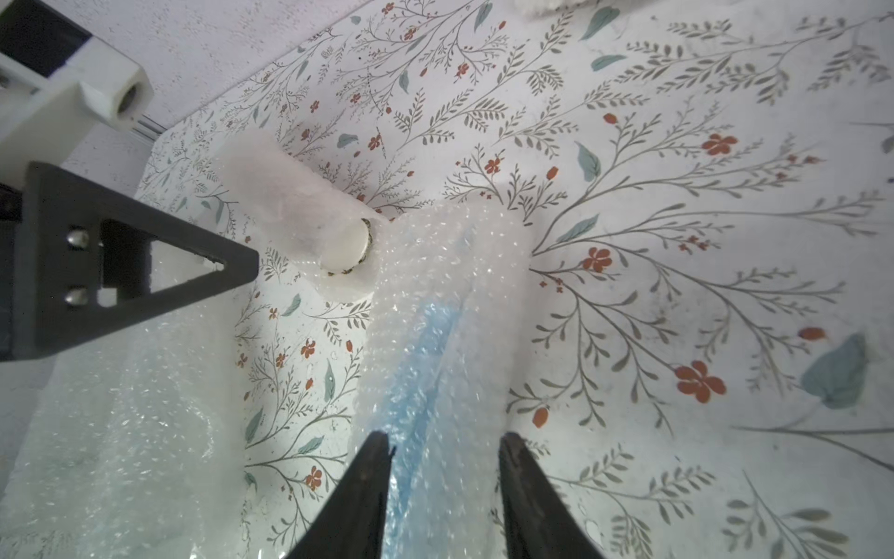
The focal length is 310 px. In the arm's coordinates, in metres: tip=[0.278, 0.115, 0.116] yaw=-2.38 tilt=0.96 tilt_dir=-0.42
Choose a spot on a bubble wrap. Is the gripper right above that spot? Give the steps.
Bubble wrap: pixel (454, 253)
Spot straight below the gripper: (531, 435)
Offset right in the image ≈ -0.023 m
Offset up in the image ≈ 0.092 m
Image right, in the arm's axes = (cos(yaw), sin(yaw)) = (cos(-2.38), sin(-2.38)) = (-0.724, -0.690)
Image up, in the arm's axes = (-sin(yaw), cos(yaw)) = (0.690, -0.724)
Move = offset right × image right + offset up × image up = -0.023 × (-0.724, -0.690) + 0.092 × (0.690, -0.724) = (0.080, -0.051) m
Goal = tip + move = (0.278, 0.115) + (0.080, -0.051) = (0.358, 0.064) m
Length of the move = √(0.080² + (-0.051)²) = 0.095 m
Lined up (within 0.02 m)? 0.095 ≥ 0.02, so no
